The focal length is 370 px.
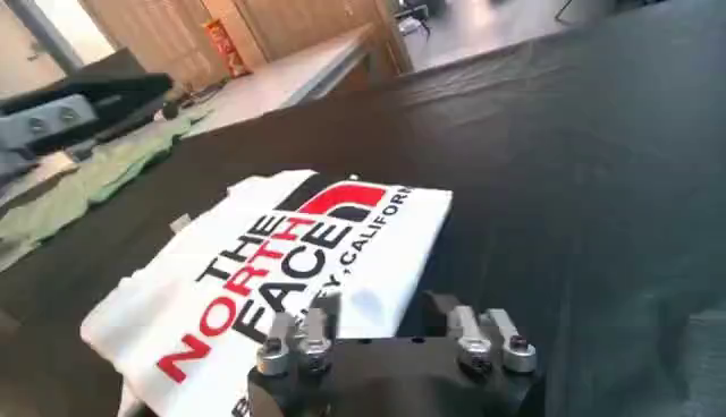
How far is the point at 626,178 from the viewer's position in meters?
0.239

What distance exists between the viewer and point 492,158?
0.320m

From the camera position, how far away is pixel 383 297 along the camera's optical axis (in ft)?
0.696

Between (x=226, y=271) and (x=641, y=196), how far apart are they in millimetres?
290

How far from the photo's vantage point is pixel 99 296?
432 millimetres

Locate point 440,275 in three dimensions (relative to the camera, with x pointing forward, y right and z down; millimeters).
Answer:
(241, 49, 41)

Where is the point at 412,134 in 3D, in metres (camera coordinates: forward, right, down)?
(0.421, 0.053, -0.090)

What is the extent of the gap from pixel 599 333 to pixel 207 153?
2.394 ft

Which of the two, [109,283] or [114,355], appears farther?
[109,283]

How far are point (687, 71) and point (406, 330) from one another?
31.2cm

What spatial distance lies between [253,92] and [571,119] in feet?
3.064

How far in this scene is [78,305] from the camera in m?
0.439

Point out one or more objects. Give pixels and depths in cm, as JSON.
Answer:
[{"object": "shirt", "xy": [284, 261], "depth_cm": 27.1}]

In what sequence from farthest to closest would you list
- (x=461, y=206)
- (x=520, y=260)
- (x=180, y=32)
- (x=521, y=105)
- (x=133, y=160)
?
(x=180, y=32), (x=133, y=160), (x=521, y=105), (x=461, y=206), (x=520, y=260)

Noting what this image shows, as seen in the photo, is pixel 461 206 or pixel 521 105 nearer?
pixel 461 206

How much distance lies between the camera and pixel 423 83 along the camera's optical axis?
52.5cm

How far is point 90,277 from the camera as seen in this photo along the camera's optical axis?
0.496 m

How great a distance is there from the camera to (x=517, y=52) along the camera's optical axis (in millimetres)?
469
